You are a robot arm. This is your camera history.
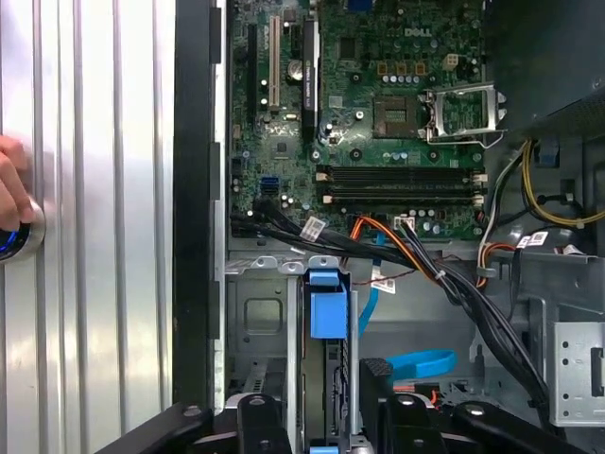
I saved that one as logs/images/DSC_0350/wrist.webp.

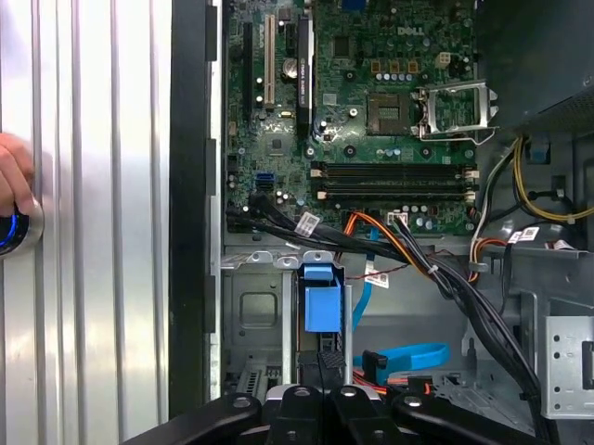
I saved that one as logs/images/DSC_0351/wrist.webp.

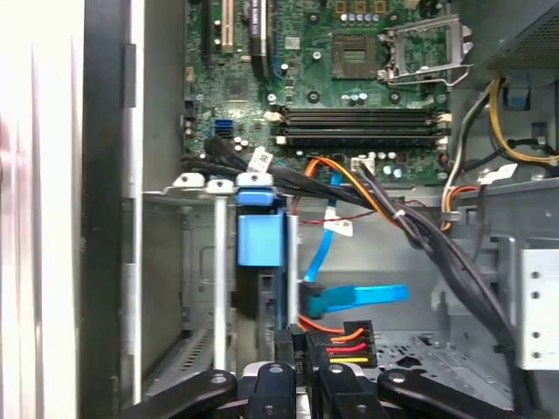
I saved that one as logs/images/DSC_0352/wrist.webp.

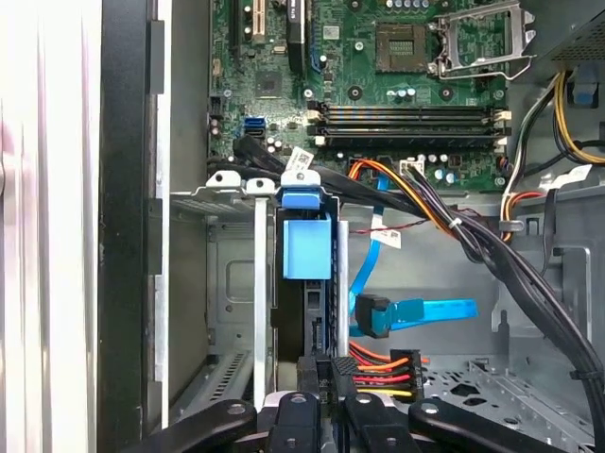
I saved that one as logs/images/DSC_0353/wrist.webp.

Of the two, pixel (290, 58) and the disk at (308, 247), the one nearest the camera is the disk at (308, 247).
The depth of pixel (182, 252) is 25 centimeters.
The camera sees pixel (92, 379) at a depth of 32 centimeters.
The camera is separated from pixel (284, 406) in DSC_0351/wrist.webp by 11 centimeters.
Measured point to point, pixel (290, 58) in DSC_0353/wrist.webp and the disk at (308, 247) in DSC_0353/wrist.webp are 16 centimeters apart.
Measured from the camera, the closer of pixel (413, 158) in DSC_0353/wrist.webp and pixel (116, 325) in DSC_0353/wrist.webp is pixel (116, 325) in DSC_0353/wrist.webp.
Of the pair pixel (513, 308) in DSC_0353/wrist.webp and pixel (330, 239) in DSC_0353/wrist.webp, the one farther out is pixel (513, 308) in DSC_0353/wrist.webp.
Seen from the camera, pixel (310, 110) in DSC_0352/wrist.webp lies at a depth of 31 centimeters.
